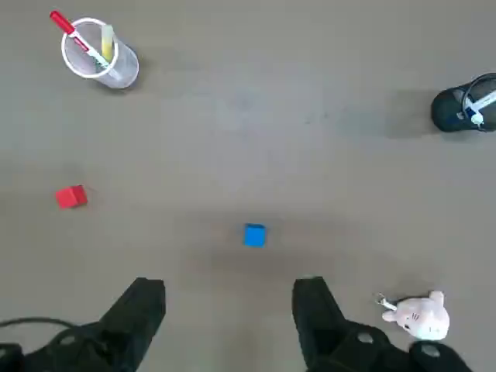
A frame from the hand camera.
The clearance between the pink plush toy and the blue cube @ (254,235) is 26.3 cm.
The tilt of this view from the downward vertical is 6°.
